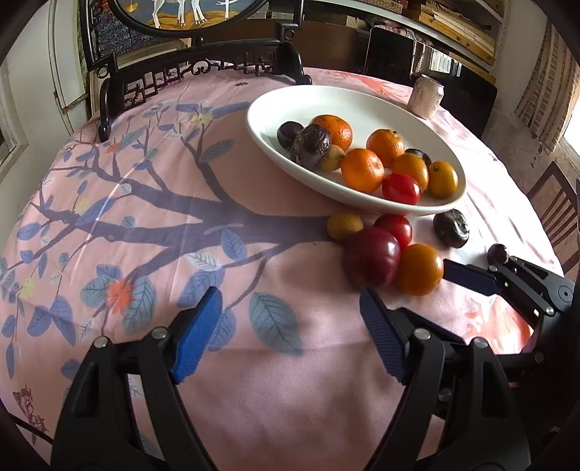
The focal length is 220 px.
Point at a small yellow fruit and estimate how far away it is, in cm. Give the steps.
Location: (343, 226)
Opposite edges: (328, 235), (357, 214)
Size in the image = sqrt((357 - 328)^2 + (235 - 214)^2) = 36 px
Real size ≈ 2.5 cm
Depth = focal length * real size / size in the image = 220 * 2.5 / 36 = 15.3 cm
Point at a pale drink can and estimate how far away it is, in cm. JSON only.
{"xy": [426, 96], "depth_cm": 32.7}
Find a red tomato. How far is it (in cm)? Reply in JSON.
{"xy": [395, 226], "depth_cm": 14.8}
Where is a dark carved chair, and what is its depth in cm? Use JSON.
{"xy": [203, 68], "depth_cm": 31.0}
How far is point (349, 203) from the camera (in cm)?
15.6
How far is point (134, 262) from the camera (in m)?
0.14
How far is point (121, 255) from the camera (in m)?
0.14
